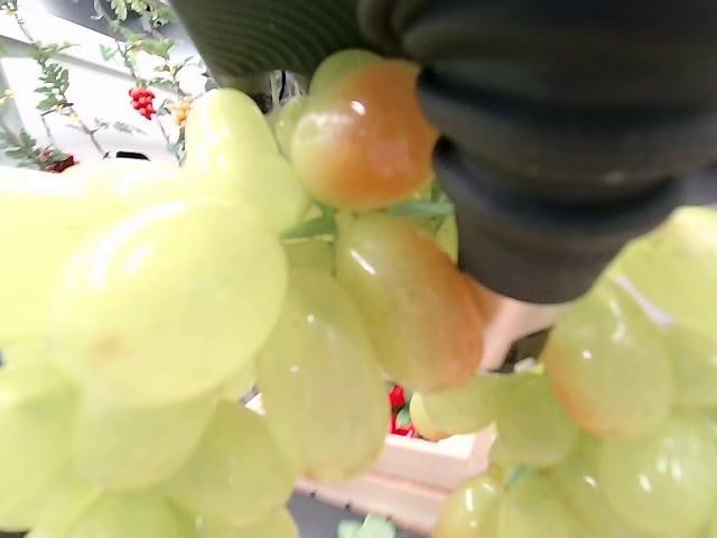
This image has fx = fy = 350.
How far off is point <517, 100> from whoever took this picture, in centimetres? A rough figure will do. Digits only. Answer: 5
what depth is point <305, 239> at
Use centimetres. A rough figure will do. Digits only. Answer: 9
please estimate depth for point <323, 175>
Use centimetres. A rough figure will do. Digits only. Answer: 8
